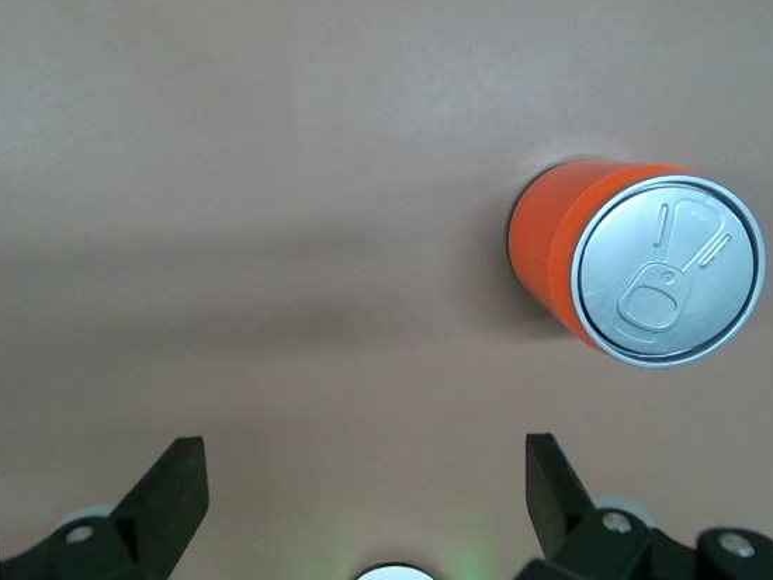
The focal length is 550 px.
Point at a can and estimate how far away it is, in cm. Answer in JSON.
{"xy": [641, 253], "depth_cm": 44.8}
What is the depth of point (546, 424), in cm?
69.6
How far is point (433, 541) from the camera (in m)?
0.73
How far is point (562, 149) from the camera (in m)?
0.63
